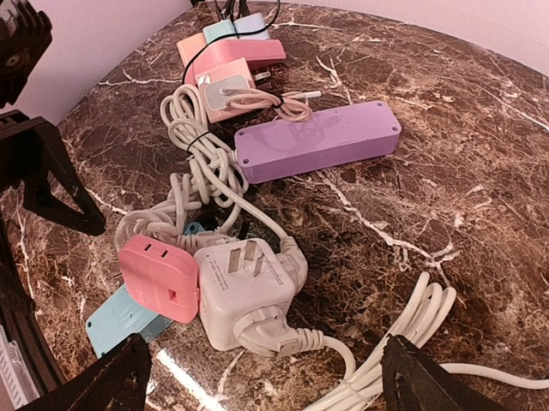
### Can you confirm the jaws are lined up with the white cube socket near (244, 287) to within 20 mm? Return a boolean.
False

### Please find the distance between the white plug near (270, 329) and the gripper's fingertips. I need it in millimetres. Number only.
77

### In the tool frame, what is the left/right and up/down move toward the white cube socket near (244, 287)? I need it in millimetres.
14 to the left, 34 down

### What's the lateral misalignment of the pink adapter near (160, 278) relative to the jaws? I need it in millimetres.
68 to the left

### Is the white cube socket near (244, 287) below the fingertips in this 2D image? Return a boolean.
False

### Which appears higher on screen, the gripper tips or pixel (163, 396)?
The gripper tips

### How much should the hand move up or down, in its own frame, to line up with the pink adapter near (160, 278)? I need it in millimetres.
31 down

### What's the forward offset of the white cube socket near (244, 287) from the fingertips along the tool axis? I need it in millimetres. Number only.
76

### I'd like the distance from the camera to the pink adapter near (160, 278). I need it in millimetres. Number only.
176

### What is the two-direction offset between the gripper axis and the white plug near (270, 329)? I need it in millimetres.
2 to the right, 52 down

